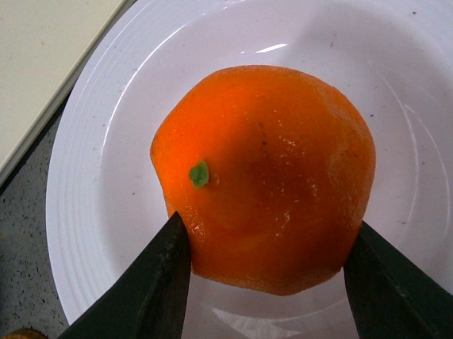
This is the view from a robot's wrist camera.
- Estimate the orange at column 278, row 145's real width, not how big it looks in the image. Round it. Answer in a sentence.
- The orange at column 278, row 145 is approximately 6 centimetres in width.
